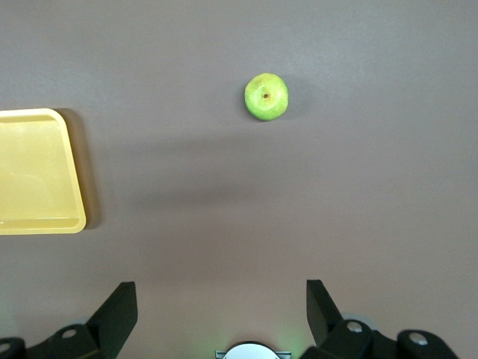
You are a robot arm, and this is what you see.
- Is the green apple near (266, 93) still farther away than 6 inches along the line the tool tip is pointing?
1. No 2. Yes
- 2
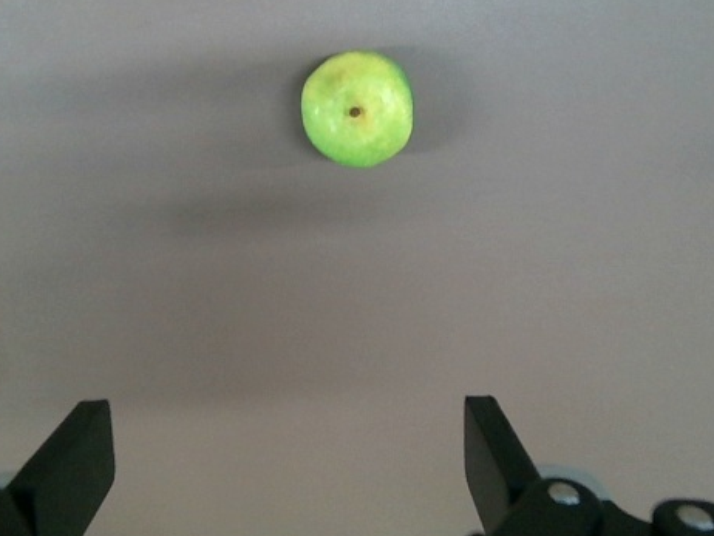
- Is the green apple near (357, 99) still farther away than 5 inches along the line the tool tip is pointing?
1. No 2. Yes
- 2
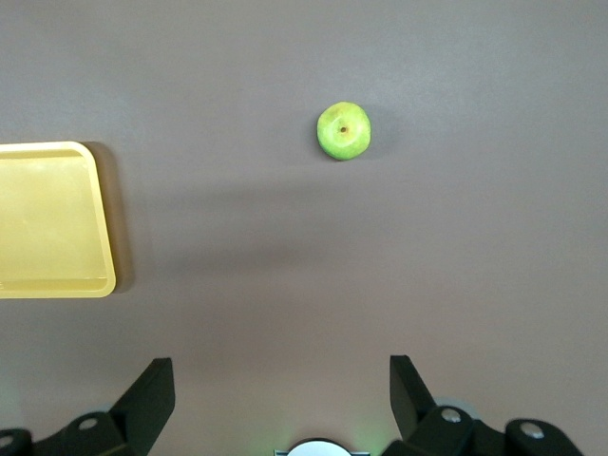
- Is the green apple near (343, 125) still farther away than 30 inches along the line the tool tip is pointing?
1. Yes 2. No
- 2
